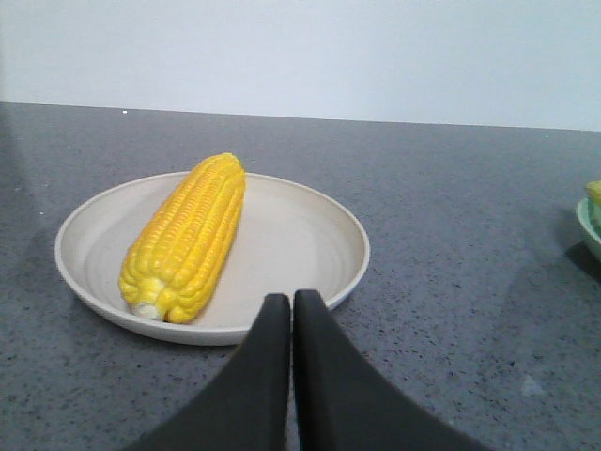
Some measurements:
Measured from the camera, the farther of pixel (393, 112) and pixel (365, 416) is pixel (393, 112).
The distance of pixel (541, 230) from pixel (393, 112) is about 332mm.
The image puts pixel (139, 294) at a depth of 229mm.
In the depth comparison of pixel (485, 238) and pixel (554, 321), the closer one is pixel (554, 321).
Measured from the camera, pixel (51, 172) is 404mm away.
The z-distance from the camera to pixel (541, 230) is 396mm.
